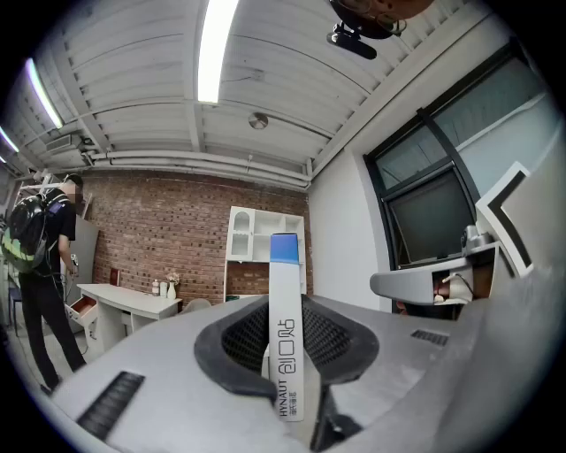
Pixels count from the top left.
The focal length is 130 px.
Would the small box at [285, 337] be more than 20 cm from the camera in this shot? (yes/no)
no

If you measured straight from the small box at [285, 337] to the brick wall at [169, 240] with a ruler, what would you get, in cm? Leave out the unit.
206.2

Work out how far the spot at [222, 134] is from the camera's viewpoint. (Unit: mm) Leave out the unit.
1586

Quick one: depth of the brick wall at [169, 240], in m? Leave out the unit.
1.444

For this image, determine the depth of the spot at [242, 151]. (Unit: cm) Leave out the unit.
194.7

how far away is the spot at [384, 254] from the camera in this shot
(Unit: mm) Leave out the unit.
1170

